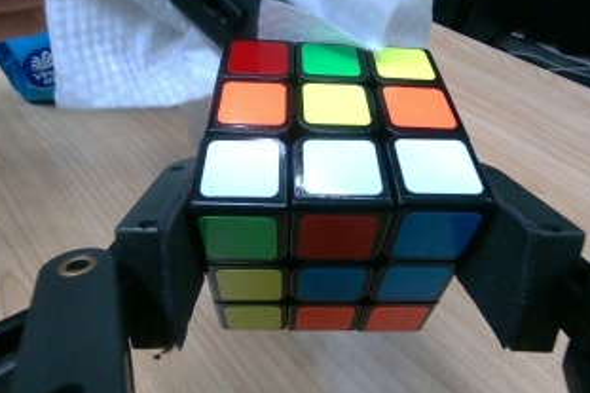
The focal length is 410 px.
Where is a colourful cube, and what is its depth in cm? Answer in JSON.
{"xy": [344, 202], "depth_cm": 7.4}
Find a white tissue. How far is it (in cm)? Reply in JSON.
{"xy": [137, 59], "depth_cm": 12.6}
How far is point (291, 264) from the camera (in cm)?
8.5
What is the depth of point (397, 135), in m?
0.09
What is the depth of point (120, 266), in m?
0.07
